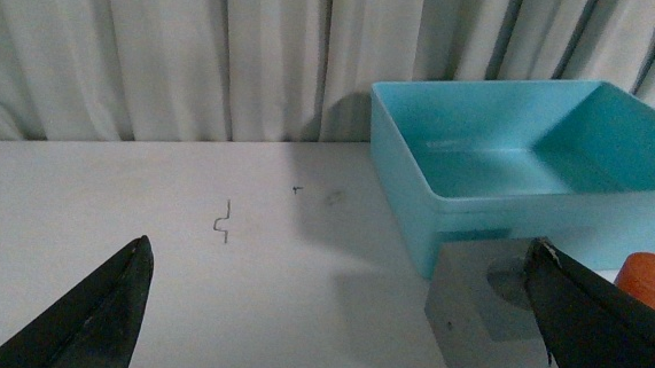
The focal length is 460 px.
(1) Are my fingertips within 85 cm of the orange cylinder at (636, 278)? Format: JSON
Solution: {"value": true}
